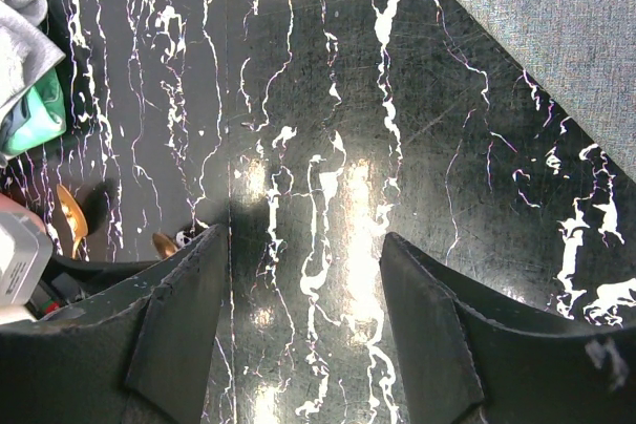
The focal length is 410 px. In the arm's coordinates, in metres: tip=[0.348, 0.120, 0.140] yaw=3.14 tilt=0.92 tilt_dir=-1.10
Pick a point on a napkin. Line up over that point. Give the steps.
Napkin: pixel (552, 24)
Spot straight below the gripper: (405, 202)
Offset right in the picture: about 0.077 m
Offset up in the picture: about 0.093 m
Picture right, in the arm's axes = (cos(yaw), sin(yaw)) = (cos(3.14), sin(3.14)) = (-1.000, 0.002)
Picture up, in the arm's axes = (-sin(yaw), cos(yaw)) = (-0.002, -1.000)
Move = offset right * picture right + offset up * picture up = 0.077 * (-1.000, 0.002) + 0.093 * (-0.002, -1.000) = (-0.077, -0.093) m
Target = tip + move = (0.348, 0.120) + (-0.077, -0.093) = (0.271, 0.027) m
Distance to move = sqrt((-0.077)^2 + (-0.093)^2) = 0.121 m
Lined up to begin with (within 0.02 m)? 0.121 >= 0.02, so no
